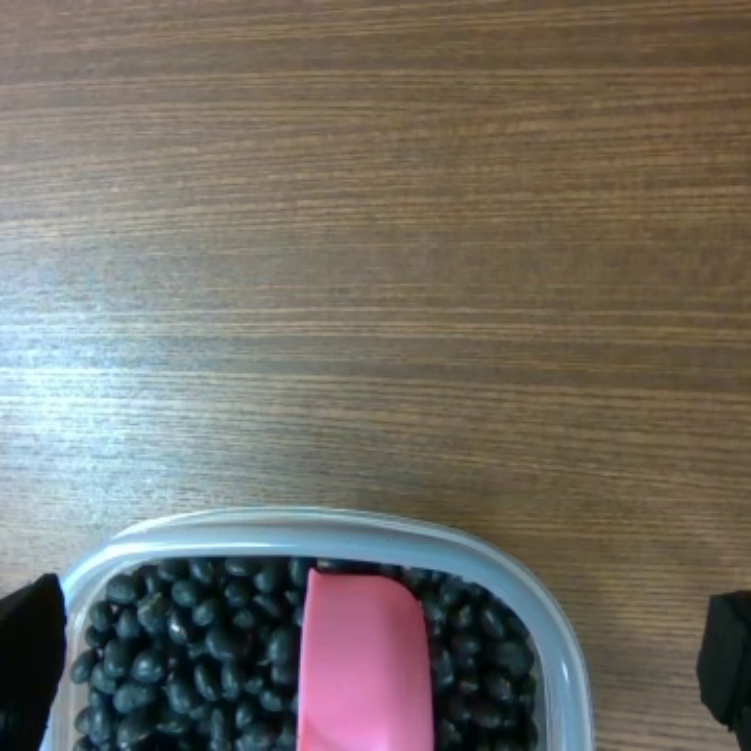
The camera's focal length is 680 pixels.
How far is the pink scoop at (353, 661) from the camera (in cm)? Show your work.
True span ≈ 3.6 cm
Opposite edges: (301, 661), (428, 661)
Span in the image = 428 - 301 = 127 px
Depth = focal length · true span / span in the image = 680 · 3.6 / 127 = 19.3 cm
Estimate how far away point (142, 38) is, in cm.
29.9
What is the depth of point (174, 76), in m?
0.29
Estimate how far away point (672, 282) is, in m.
0.24
